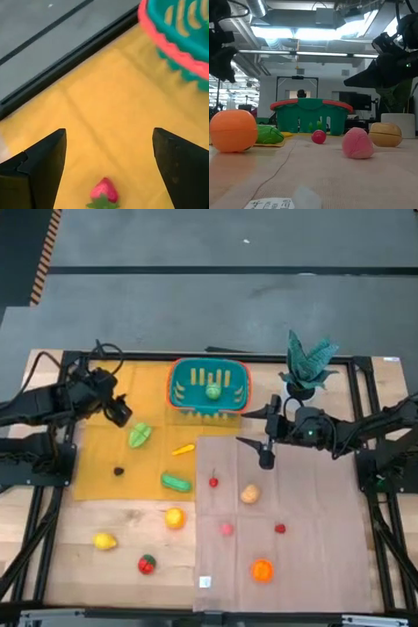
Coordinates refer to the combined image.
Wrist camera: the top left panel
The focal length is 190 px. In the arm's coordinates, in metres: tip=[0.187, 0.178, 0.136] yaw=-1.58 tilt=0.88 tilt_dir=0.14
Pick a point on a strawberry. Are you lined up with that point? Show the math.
Strawberry: at (104, 190)
Spot straight below the gripper: (117, 178)
Gap right in the image ~ -0.015 m
Gap up in the image ~ -0.015 m
Image right, in the arm's axes = (cos(yaw), sin(yaw)) = (cos(-1.58), sin(-1.58)) = (-0.009, -1.000)
Image up, in the arm's axes = (-sin(yaw), cos(yaw)) = (1.000, -0.009)
Move = gap right * image right + gap up * image up = -0.015 * (-0.009, -1.000) + (-0.015) * (1.000, -0.009) = (-0.015, 0.015) m
New position = tip + move = (0.187, 0.178) + (-0.015, 0.015) = (0.172, 0.193) m
Distance to move = sqrt((-0.015)**2 + 0.015**2) = 0.021 m
Lined up (within 0.02 m)? 0.021 >= 0.02, so no
